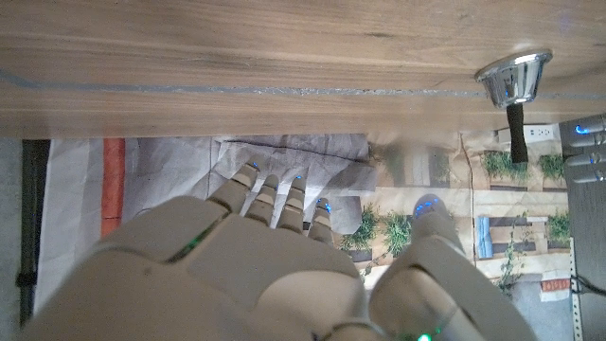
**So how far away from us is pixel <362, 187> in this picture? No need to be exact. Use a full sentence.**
Relative to the camera, pixel <362, 187> sits at a depth of 62 cm.

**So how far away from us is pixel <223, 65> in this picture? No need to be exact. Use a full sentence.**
Relative to the camera, pixel <223, 65> sits at a depth of 24 cm.

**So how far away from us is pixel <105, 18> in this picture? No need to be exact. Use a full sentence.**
Relative to the camera, pixel <105, 18> sits at a depth of 16 cm.

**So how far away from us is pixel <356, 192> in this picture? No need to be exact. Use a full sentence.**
Relative to the camera, pixel <356, 192> sits at a depth of 62 cm.

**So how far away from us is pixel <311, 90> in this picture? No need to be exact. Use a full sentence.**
Relative to the camera, pixel <311, 90> sits at a depth of 32 cm.

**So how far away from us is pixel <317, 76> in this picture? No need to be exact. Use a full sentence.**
Relative to the camera, pixel <317, 76> sits at a depth of 28 cm.

